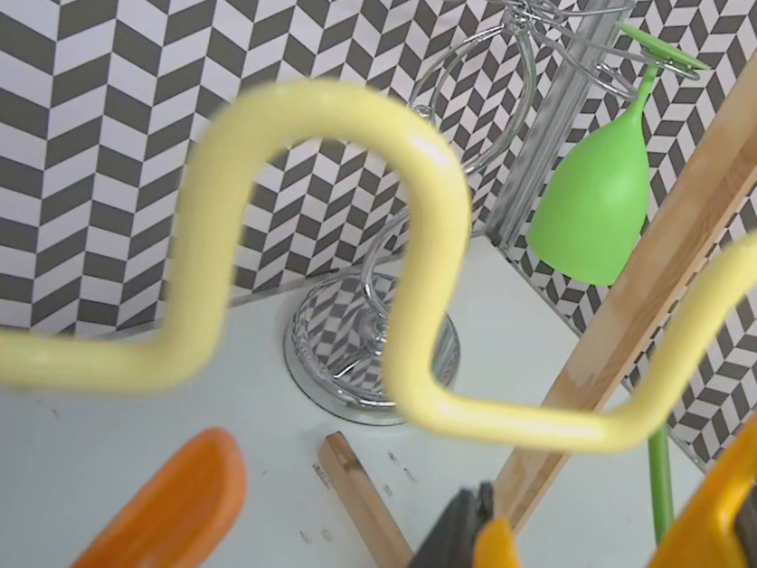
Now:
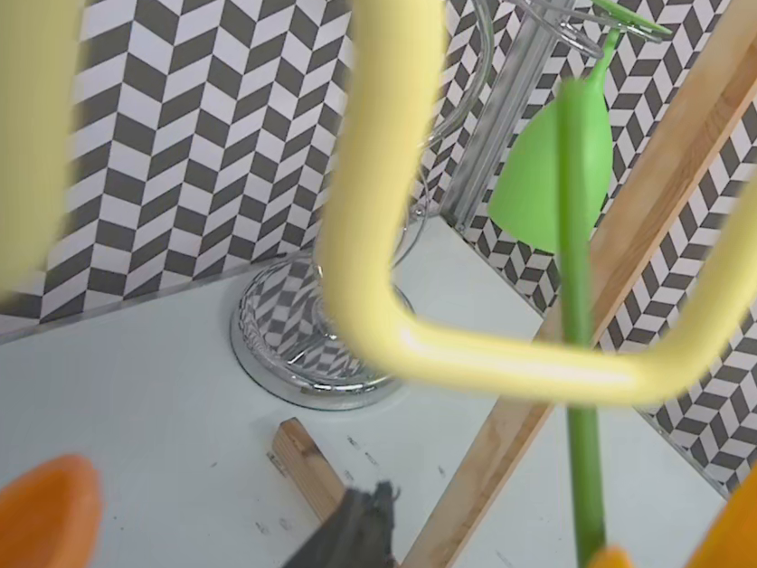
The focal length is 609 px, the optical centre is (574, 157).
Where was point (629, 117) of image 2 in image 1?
[671, 143]
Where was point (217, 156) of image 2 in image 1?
[277, 179]
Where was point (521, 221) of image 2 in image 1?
[556, 255]
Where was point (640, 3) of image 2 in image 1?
[684, 31]
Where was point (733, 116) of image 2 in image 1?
[753, 169]
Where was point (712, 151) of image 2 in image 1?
[734, 203]
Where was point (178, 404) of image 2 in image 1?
[233, 412]
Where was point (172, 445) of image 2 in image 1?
hidden
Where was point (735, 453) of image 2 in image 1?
out of view
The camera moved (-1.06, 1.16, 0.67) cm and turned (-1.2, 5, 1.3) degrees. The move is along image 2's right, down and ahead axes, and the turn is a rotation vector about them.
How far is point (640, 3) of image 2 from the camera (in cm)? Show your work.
In image 1: (684, 31)
Lens distortion: small, but non-square pixels can throw off triangulation
Estimated depth ≈ 59.3 cm
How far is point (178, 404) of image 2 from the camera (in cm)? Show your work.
In image 1: (233, 412)
Lens distortion: small, but non-square pixels can throw off triangulation
Estimated depth ≈ 40.1 cm
